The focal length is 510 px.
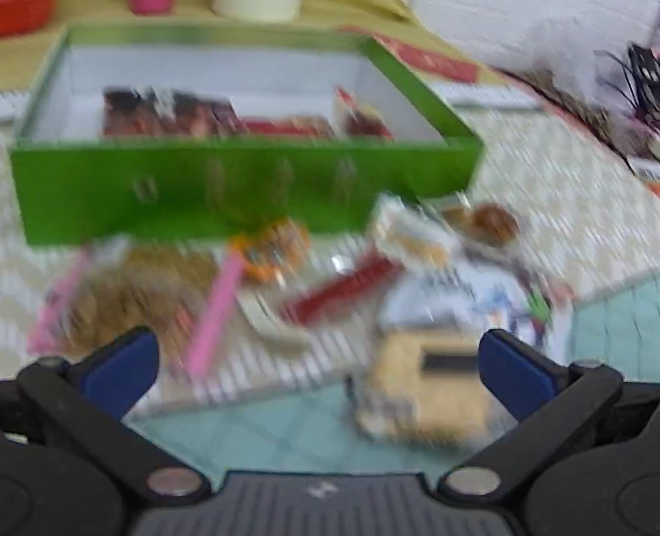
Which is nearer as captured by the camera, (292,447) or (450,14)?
(292,447)

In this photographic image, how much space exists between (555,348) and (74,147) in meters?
0.272

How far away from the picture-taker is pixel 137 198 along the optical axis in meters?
0.254

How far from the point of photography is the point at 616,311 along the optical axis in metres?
0.311

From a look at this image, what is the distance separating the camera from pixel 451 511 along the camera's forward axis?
5.9cm

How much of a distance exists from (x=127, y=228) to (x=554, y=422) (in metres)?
0.246

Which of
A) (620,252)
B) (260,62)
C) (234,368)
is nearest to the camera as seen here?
(234,368)

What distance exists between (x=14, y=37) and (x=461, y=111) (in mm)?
537

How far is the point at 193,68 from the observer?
16.11 inches

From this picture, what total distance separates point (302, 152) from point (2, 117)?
28.2cm

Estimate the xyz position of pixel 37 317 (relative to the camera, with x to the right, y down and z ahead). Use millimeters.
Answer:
(-145, 28, 225)

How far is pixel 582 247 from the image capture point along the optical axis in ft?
1.187

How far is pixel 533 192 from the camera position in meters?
0.413

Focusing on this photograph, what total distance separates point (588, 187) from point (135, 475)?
47.8 cm

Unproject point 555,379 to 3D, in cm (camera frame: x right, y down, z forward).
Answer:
(5.0, 2.6, 10.4)

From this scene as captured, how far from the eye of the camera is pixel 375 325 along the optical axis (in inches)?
10.64

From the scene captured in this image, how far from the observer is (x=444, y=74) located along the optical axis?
0.595m

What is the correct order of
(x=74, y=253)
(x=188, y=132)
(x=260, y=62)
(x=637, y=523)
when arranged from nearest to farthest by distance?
(x=637, y=523) < (x=74, y=253) < (x=188, y=132) < (x=260, y=62)

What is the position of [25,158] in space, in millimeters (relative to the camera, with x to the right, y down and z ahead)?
(-152, -50, 217)

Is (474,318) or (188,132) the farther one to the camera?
(188,132)

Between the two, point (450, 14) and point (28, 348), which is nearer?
point (28, 348)

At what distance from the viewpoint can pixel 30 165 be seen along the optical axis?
0.220m

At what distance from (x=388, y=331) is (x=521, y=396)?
139 mm
